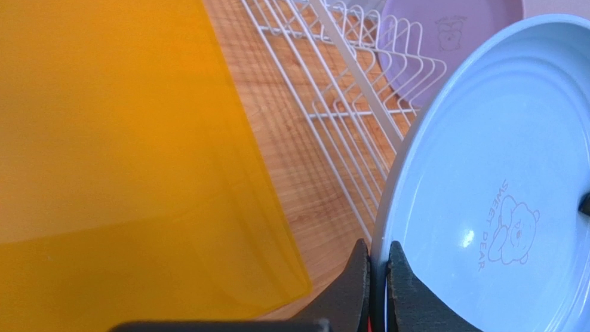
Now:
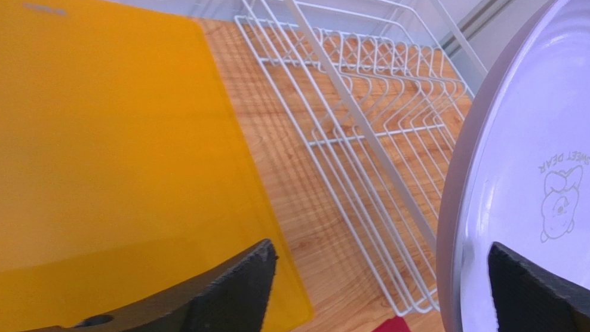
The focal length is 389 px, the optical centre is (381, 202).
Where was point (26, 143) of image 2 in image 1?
[10, 95]
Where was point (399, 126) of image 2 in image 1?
[398, 105]
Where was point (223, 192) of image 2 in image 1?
[220, 160]
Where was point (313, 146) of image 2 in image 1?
[313, 119]
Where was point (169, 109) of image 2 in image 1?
[165, 72]
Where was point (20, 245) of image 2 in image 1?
[4, 201]
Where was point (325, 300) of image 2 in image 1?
[323, 275]
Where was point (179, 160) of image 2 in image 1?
[175, 124]
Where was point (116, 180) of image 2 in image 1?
[108, 141]
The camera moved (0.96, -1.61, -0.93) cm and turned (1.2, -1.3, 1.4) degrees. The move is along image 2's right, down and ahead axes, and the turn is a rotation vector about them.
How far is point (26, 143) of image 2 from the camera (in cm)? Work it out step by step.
In image 1: (10, 95)
Lens distortion: small
With the camera's turn undone = (10, 95) rotated by (-1.2, 1.3, -1.4) degrees = (26, 115)
Parallax in y = 115 - 143 = -28 px
Pixels from centre = 115 - 202 = -87 px
Depth = (focal length * move down - pixels from centre * move ahead) / parallax = (389 * (-1.61) - (-87) * (-0.93)) / (-28) = (-626.29 - 80.91) / (-28) = -707.2 / (-28) = 25.3 cm
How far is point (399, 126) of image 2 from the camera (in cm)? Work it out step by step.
In image 1: (398, 105)
Lens distortion: small
With the camera's turn undone = (398, 105) rotated by (-1.2, 1.3, -1.4) degrees = (404, 113)
Parallax in y = 113 - 126 = -13 px
Pixels from centre = 113 - 202 = -89 px
Depth = (focal length * move down - pixels from centre * move ahead) / parallax = (389 * (-1.61) - (-89) * (-0.93)) / (-13) = (-626.29 - 82.77) / (-13) = -709.06 / (-13) = 54.5 cm
